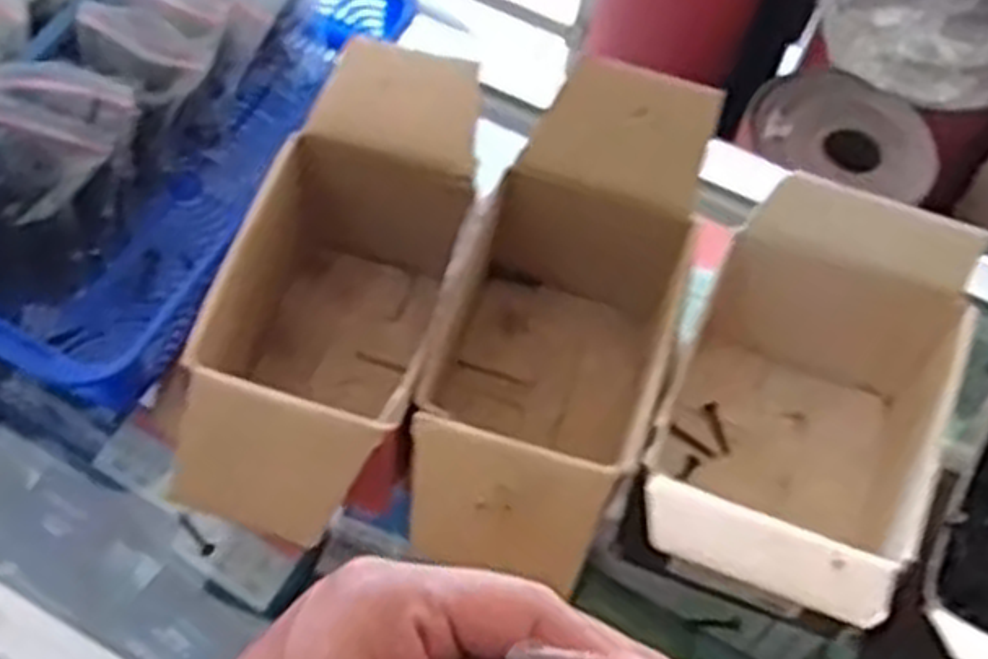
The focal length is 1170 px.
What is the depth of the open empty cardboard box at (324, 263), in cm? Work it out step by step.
Edges: (420, 51), (241, 525)
Physical span ≈ 20.8 cm
Span in pixels = √((420 - 241)² + (525 - 51)²) = 507 px
Depth = focal length · physical span / span in pixels = 1170 · 20.8 / 507 = 48.0 cm
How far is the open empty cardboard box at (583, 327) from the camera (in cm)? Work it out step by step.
Edges: (638, 66), (484, 567)
Physical span ≈ 20.9 cm
Span in pixels = √((638 - 484)² + (567 - 66)²) = 524 px
Depth = focal length · physical span / span in pixels = 1170 · 20.9 / 524 = 46.7 cm
